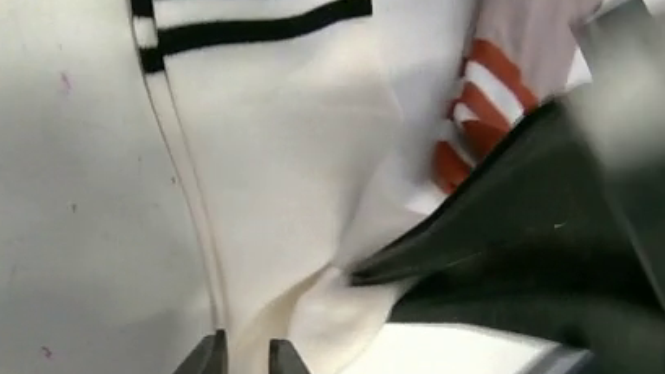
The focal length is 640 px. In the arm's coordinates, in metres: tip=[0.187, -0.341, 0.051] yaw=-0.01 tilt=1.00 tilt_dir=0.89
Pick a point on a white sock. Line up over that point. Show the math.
White sock: at (286, 109)
Going straight down, the gripper lands at: (155, 322)
Offset right in the picture: about 0.043 m
Offset up in the picture: about 0.060 m
Picture right, in the arm's axes = (cos(yaw), sin(yaw)) = (cos(-0.01), sin(-0.01)) = (1.000, -0.010)
Picture up, in the arm's axes = (-sin(yaw), cos(yaw)) = (0.010, 1.000)
Move = offset right * picture right + offset up * picture up = 0.043 * (1.000, -0.010) + 0.060 * (0.010, 1.000) = (0.044, 0.060) m
New position = tip + move = (0.187, -0.341) + (0.044, 0.060) = (0.231, -0.281) m
Length of the move = sqrt(0.044^2 + 0.060^2) = 0.074 m
Already lined up (within 0.02 m)? 0.074 >= 0.02, so no
